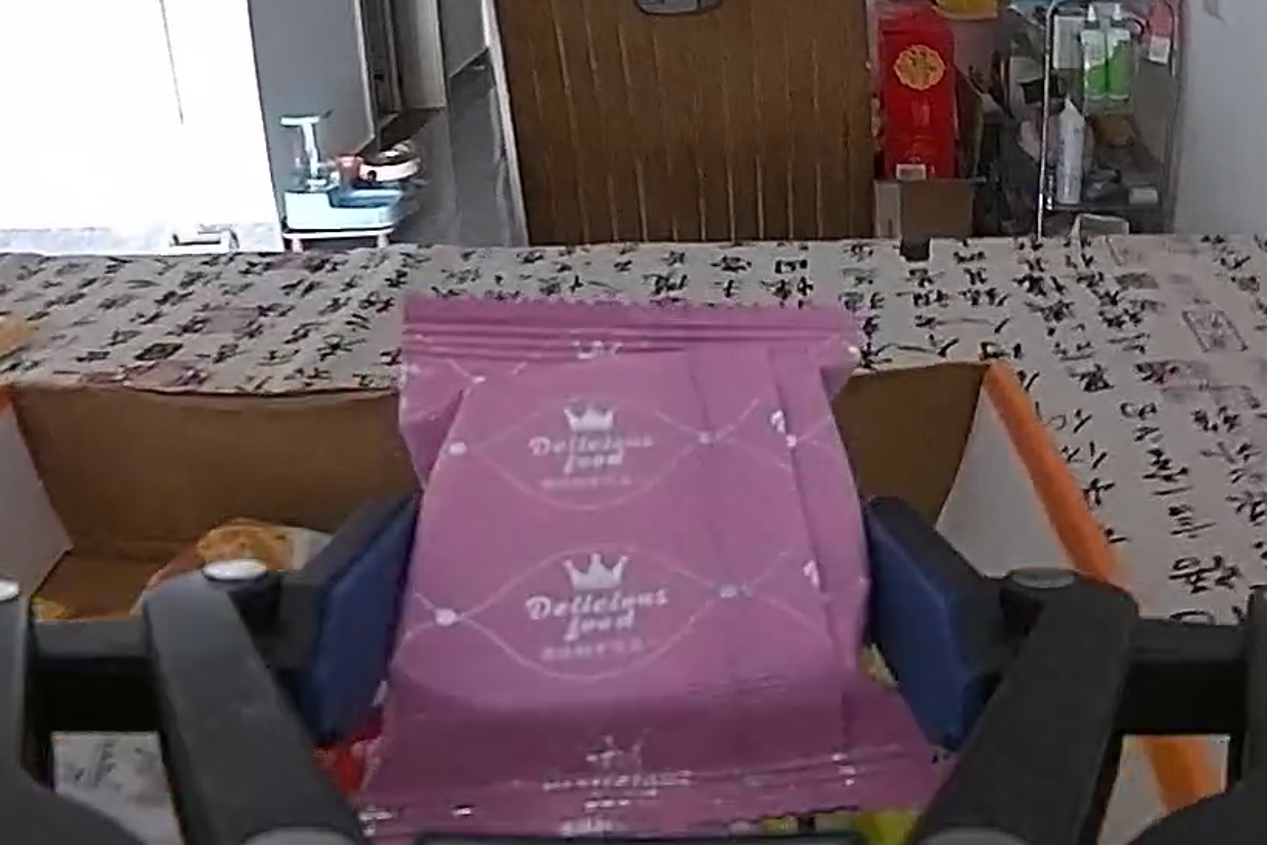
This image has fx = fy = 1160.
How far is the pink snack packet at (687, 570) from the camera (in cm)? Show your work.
Actual size ~ 5.1 cm
Edges: (412, 564), (867, 574)
Apparent size = sqrt((867 - 412)**2 + (574 - 564)**2) = 455 px
Depth = focal length * actual size / apparent size = 1160 * 5.1 / 455 = 13.0 cm
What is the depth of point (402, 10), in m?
3.883
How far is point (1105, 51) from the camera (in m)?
1.771
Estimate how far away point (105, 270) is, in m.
0.655
